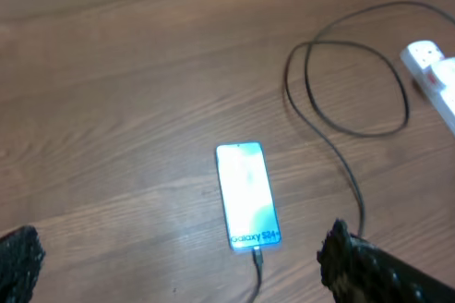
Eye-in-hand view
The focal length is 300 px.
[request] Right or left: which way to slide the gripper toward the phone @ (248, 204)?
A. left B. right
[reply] B
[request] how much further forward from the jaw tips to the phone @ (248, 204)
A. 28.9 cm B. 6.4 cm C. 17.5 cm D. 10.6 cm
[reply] A
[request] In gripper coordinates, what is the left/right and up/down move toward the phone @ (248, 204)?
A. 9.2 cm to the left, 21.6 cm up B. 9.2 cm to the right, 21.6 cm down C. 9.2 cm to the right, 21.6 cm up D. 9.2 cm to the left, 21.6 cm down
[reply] B
